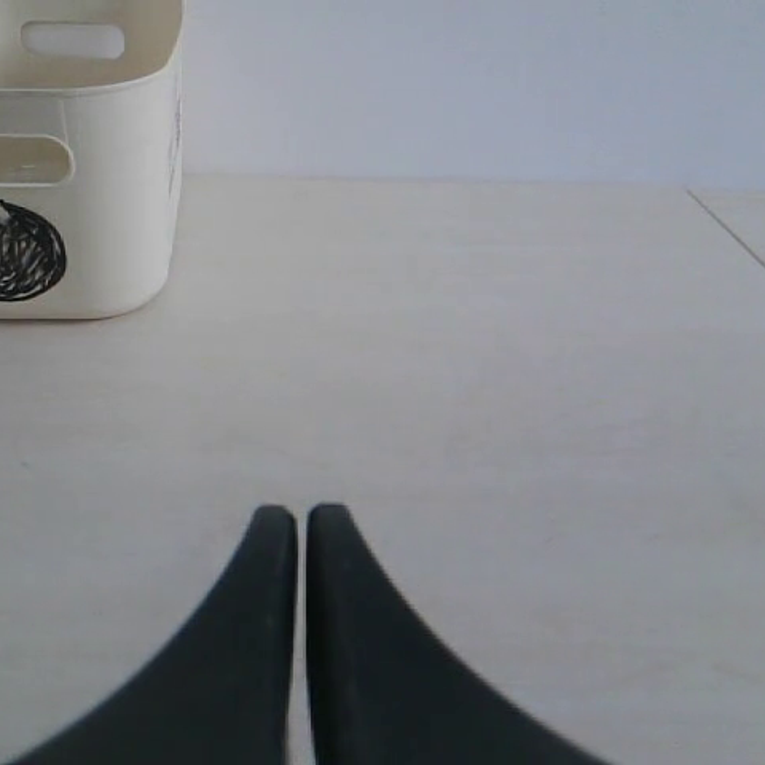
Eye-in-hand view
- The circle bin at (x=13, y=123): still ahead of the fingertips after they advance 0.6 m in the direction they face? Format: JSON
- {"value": false}
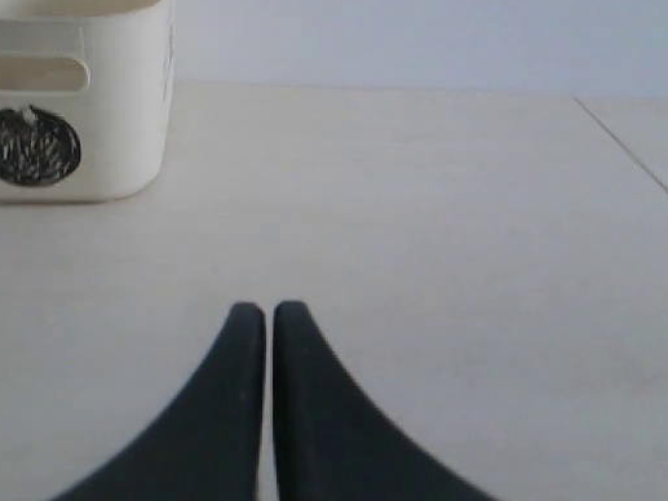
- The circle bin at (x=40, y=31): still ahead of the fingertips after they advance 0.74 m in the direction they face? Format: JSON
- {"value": false}
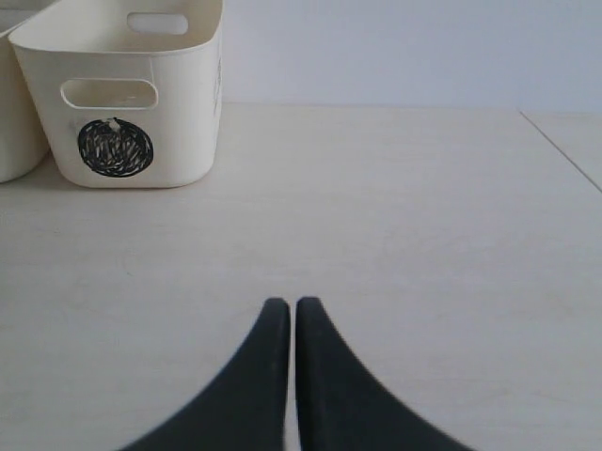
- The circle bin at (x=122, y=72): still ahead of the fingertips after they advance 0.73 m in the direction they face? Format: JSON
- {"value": false}
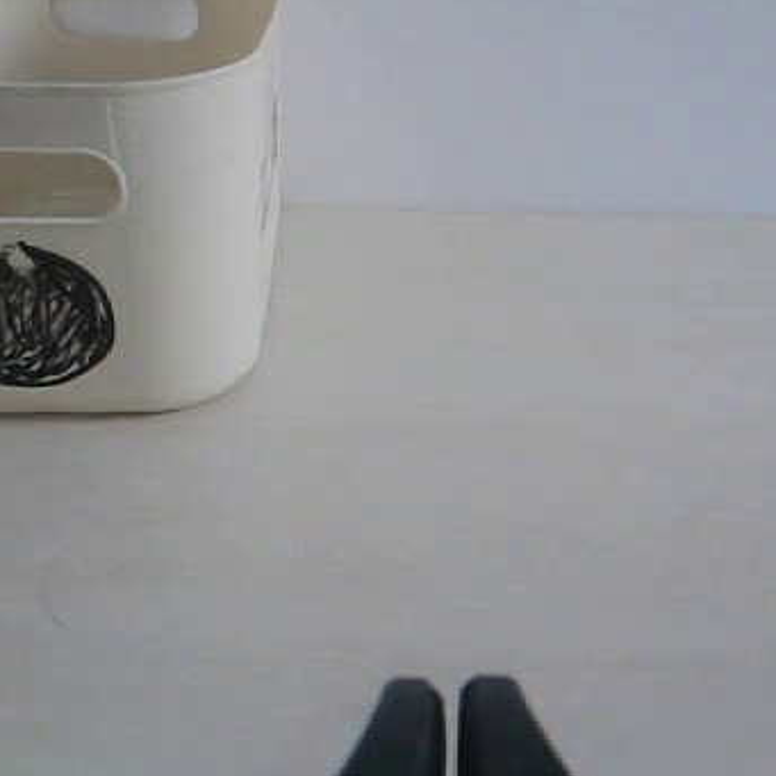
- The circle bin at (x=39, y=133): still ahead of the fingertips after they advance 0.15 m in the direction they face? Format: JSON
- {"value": true}
